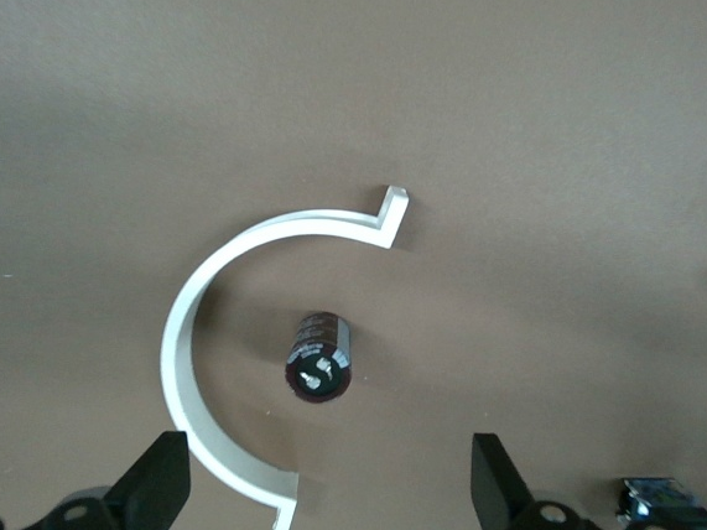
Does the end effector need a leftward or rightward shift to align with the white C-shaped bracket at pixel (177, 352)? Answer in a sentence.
With the gripper as reference, the white C-shaped bracket at pixel (177, 352) sits to the left.
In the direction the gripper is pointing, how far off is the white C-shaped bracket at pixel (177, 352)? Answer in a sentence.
Measured along the approach axis, the fingertips are short of the white C-shaped bracket at pixel (177, 352) by 7.4 cm.
